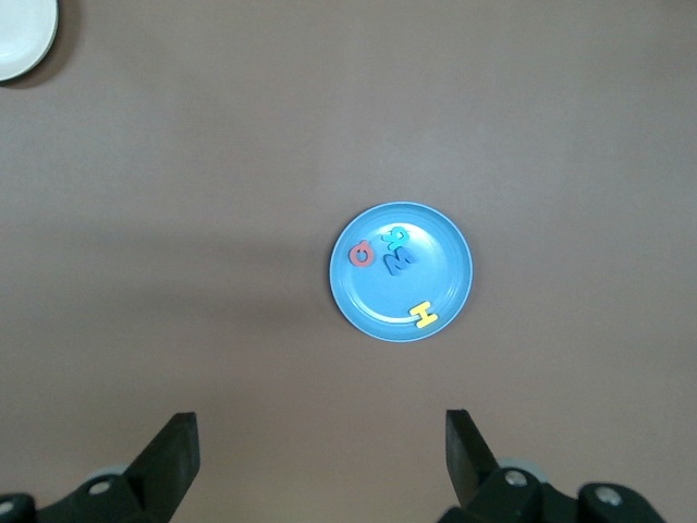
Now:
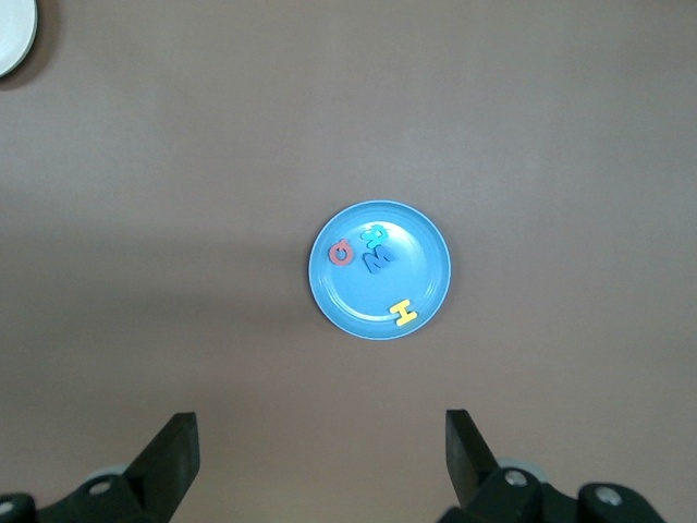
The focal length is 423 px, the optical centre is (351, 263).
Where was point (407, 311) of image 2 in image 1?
[428, 313]
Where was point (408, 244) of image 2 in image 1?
[430, 246]
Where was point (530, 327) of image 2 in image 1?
[551, 330]
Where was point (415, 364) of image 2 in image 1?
[434, 366]
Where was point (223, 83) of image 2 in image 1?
[244, 82]
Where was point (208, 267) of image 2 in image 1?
[227, 268]
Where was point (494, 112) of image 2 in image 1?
[517, 114]
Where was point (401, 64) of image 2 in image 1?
[424, 65]
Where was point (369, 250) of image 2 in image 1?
[390, 251]
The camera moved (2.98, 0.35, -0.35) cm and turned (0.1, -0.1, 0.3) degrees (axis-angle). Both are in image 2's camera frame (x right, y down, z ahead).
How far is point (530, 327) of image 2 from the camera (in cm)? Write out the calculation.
Match in image 1: (551, 330)
Lens distortion: small
Without the rotation = (551, 330) rotated by (-0.1, 0.1, -0.3) degrees = (552, 330)
Shift in x = 552 - 530 = 22 px
Pixels from centre = 552 - 351 = 201 px
Depth = (focal length · move right - pixels from centre · move ahead) / shift = (423 · 2.98 - 201 · (-0.35)) / 22 = (1260.54 - (-70.35)) / 22 = 1330.89 / 22 = 60.5 cm
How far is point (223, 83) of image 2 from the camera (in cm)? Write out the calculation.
Match in image 1: (244, 82)
Lens distortion: small
Without the rotation = (244, 82) rotated by (-0.1, 0.1, -0.3) degrees = (244, 84)
Shift in x = 244 - 223 = 21 px
Pixels from centre = 244 - 351 = -107 px
Depth = (focal length · move right - pixels from centre · move ahead) / shift = (423 · 2.98 - (-107) · (-0.35)) / 21 = (1260.54 - 37.45) / 21 = 1223.09 / 21 = 58.2 cm
